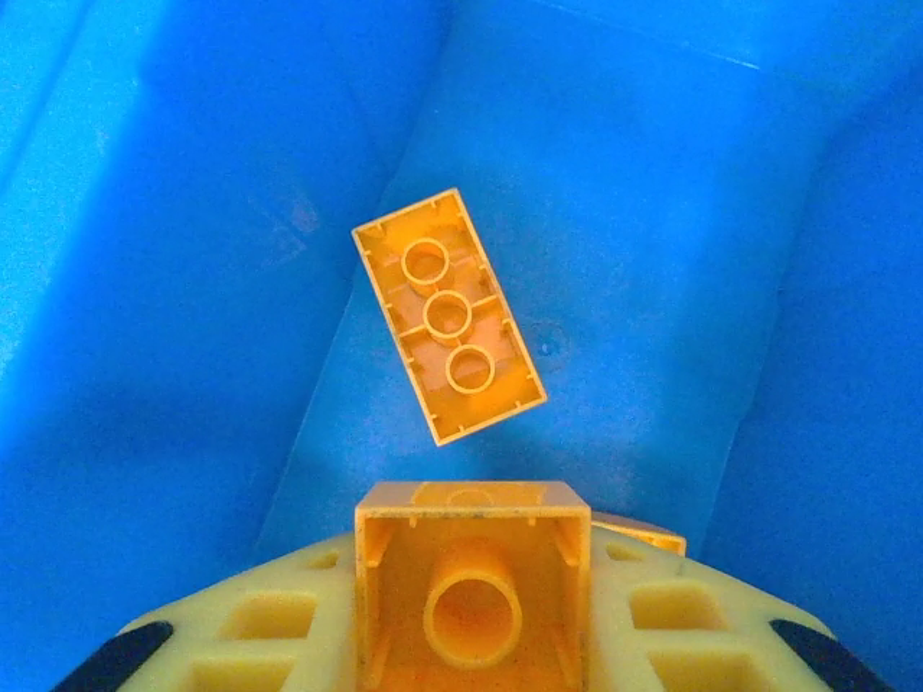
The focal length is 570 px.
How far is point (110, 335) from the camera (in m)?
0.080
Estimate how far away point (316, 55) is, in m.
0.110
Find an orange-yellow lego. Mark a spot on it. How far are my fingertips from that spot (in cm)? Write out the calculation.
Where the fingertips would meet: at (469, 559), depth ≈ 9.3 cm
Orange-yellow lego: at (450, 320), depth ≈ 15.7 cm
Ahead = object depth − fingertip depth = 15.7 − 9.3 = 6.4 cm
Right of the fingertips ≈ -0.5 cm
Down from the fingertips ≈ -4.3 cm
Distance = √(ahead² + right² + down²) = √(6.4² + (-0.5)² + (-4.3)²) = 7.7 cm
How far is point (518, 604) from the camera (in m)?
0.074
